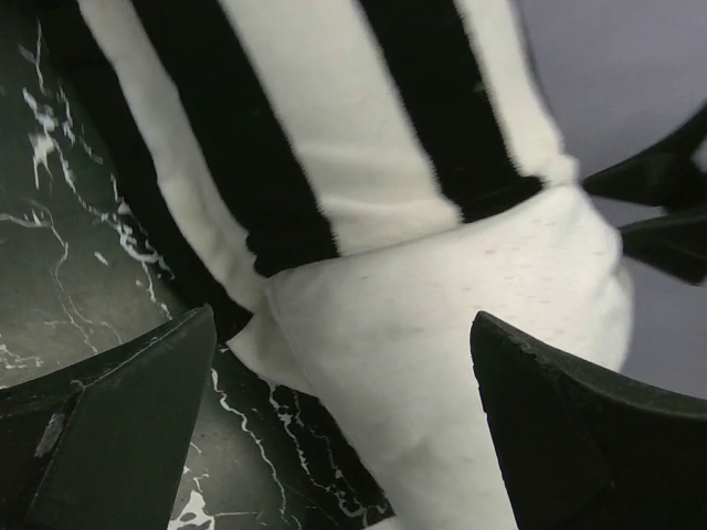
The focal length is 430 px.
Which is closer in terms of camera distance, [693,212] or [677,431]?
[677,431]

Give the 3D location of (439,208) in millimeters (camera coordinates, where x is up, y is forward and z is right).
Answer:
(34, 250, 54)

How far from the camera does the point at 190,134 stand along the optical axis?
0.275 m

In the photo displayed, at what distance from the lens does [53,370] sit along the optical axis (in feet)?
0.804

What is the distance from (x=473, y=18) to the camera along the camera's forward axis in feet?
0.787

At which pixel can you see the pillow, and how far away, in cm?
(442, 331), 25.1 cm

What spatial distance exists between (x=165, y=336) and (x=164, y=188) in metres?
0.202

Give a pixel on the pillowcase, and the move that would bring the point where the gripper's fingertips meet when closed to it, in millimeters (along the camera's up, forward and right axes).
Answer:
(331,122), offset (99, 88, -6)

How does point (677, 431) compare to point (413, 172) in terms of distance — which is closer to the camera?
point (677, 431)

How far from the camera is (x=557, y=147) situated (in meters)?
0.284

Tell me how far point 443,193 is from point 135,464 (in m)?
0.206

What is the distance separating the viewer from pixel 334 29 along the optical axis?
0.230m

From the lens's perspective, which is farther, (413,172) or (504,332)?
(413,172)

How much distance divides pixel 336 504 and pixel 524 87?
335mm

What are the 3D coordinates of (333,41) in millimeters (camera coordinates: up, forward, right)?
(122, 231, -7)

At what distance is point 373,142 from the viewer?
24.0 cm

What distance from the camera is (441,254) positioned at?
252 millimetres

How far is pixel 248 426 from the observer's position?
315mm

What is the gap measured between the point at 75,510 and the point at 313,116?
20.8cm
